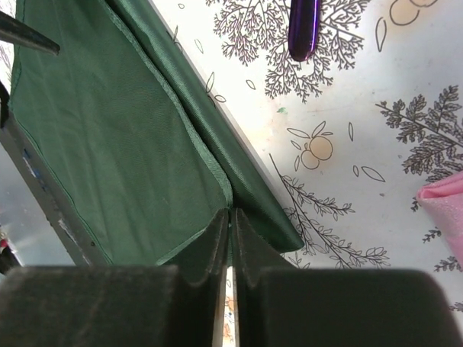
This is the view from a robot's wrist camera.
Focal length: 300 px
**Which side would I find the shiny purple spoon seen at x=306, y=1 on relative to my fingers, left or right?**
right

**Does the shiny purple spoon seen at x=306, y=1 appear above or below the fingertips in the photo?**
above

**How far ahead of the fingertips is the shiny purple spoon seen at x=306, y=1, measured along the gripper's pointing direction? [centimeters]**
3.0 centimeters

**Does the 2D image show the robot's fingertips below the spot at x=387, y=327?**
no

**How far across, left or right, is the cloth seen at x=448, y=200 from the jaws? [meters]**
right 0.065 meters

